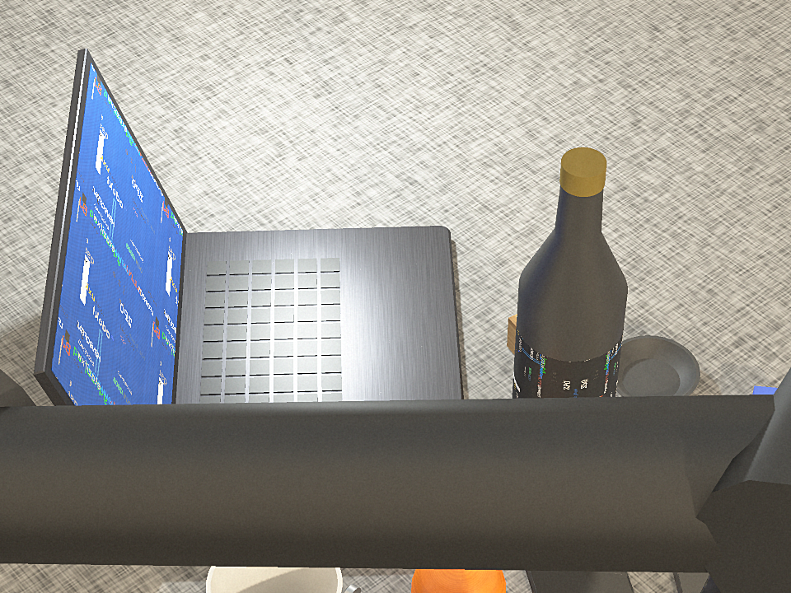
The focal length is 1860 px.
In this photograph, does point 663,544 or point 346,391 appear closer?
point 663,544

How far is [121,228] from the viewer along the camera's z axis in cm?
142.6

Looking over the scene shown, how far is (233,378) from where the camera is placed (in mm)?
1472

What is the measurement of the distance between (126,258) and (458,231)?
0.32m

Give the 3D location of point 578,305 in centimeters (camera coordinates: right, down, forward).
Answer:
(12.5, 0.6, 126.5)

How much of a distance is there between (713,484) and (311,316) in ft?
2.77

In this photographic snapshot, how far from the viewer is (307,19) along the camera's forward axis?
1.82 metres

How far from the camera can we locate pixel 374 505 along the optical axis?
73.8cm

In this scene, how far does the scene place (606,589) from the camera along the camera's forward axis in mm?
1334

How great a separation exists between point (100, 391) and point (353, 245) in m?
0.34

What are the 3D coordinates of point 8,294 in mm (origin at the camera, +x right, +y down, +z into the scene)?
(-323, -2, 1558)

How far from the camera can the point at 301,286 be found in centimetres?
154.4

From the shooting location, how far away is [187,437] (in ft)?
2.53

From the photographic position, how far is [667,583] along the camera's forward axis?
1347 mm

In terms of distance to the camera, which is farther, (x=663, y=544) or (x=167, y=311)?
(x=167, y=311)

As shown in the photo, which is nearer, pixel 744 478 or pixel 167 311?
pixel 744 478

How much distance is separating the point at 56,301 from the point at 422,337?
35.0 cm

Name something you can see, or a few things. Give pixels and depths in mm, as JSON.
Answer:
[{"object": "bowl", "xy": [656, 368], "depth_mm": 1489}]
